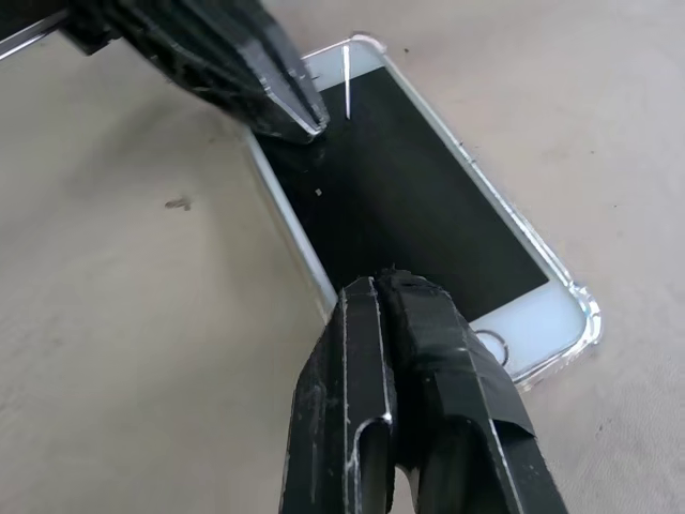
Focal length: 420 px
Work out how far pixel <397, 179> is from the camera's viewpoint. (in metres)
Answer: 0.118
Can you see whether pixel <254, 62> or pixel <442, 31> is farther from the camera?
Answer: pixel <442, 31>
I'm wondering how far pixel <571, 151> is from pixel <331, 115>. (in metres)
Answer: 0.072
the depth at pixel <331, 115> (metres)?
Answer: 0.128
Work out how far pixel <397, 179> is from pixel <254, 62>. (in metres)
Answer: 0.048
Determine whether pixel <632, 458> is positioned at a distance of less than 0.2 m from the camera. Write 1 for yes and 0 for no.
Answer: 1
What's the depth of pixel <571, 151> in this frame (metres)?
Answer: 0.124
